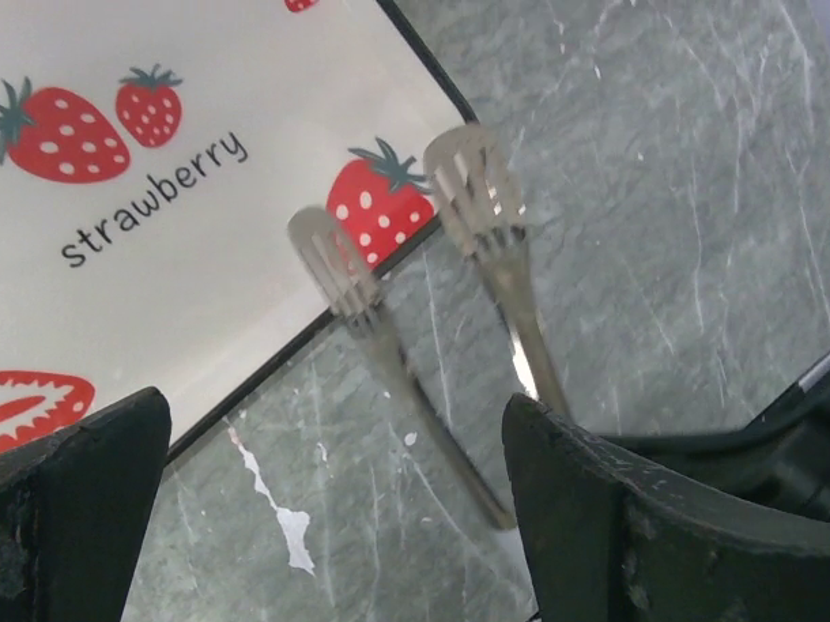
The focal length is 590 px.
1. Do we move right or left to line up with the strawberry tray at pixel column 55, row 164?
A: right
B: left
B
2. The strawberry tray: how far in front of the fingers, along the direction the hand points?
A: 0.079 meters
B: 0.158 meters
B
